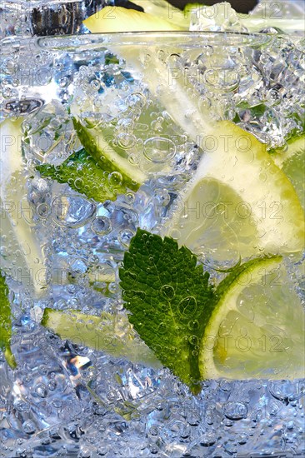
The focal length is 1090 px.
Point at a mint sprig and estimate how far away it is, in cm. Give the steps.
Location: (167, 301)
Endpoints: (144, 231), (194, 392)
Size in the image = sqrt((194 - 144)**2 + (392 - 231)**2) = 169 px
Real size ~ 4.9 cm
Distance from the camera = focal length * real size / size in the image = 1090 * 4.9 / 169 = 31.6 cm
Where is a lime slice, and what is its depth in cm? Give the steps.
Location: (101, 334)
Endpoints: (43, 314), (161, 365)
Size in the image = sqrt((161 - 43)**2 + (365 - 314)**2) = 129 px
Real size ~ 3.8 cm
Distance from the camera = focal length * real size / size in the image = 1090 * 3.8 / 129 = 32.1 cm
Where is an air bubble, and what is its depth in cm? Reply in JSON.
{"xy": [159, 149], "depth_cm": 31.6}
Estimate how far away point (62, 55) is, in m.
0.316
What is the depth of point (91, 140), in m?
0.317
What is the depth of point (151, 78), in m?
0.315
